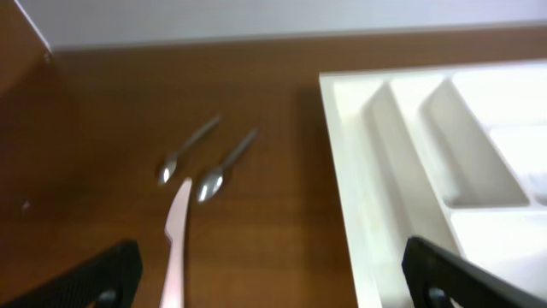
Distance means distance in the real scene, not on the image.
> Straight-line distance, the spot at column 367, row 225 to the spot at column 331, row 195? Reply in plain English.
Roughly 5.2 cm.
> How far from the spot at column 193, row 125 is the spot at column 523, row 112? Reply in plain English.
Roughly 47.5 cm.
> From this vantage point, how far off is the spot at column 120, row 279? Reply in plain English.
Roughly 8.3 cm.
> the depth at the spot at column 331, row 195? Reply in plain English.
Estimated at 32.6 cm.
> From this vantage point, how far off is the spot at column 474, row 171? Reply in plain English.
I'd estimate 32.1 cm.
